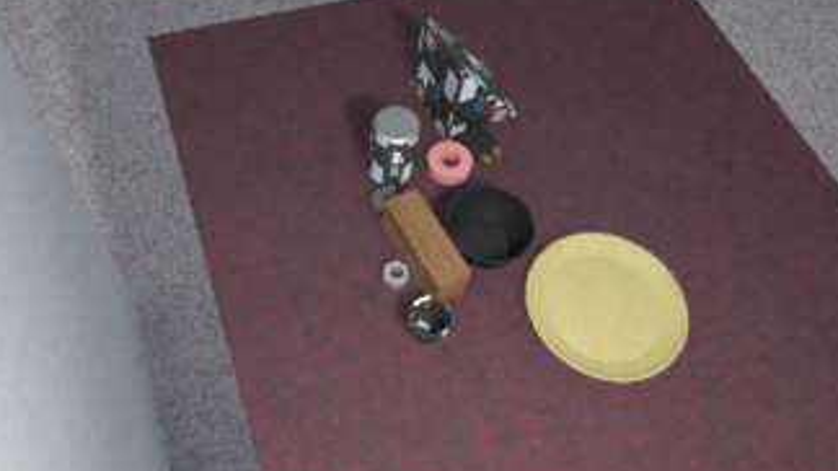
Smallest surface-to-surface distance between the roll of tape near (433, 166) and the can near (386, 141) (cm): 2.8
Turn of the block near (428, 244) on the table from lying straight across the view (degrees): 60
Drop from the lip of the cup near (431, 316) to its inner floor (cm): 4.8
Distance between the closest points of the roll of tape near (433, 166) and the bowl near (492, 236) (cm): 5.7
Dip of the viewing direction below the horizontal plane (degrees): 59
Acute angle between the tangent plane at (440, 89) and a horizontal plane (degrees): 89
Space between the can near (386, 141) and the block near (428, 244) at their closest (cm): 4.2
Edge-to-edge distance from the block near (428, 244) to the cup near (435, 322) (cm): 1.0
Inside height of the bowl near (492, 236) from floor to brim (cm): 5.4
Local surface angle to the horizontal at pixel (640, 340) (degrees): 1
